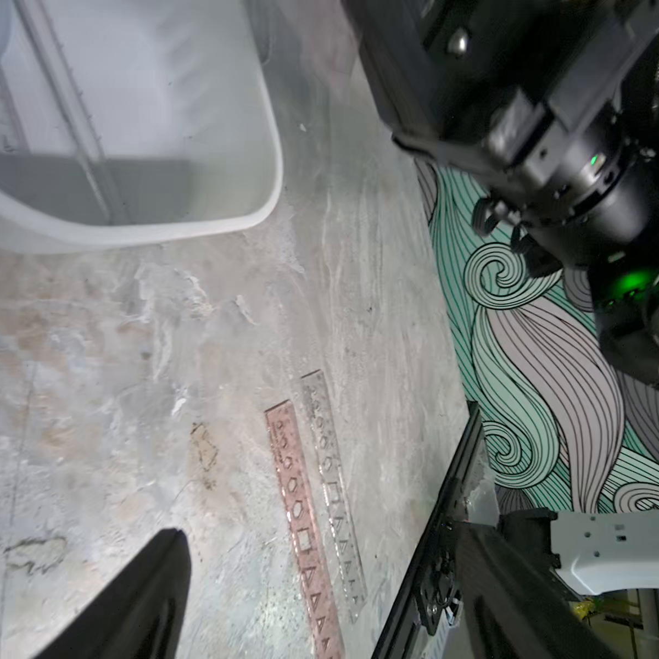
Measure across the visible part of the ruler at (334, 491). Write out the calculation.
Real span ≈ 21.0 cm
Endpoints: (311, 373), (359, 612)
Span in the image = √((359 − 311)² + (612 − 373)²) = 244 px
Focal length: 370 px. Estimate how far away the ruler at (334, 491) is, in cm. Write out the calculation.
Depth = focal length × real span / span in the image = 370 × 21.0 / 244 = 31.8 cm
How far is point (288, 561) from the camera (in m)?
0.27
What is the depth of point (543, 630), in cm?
6.3
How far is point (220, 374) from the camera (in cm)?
24.4
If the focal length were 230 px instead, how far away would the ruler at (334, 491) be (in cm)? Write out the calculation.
Depth = focal length × real span / span in the image = 230 × 21.0 / 244 = 19.8 cm
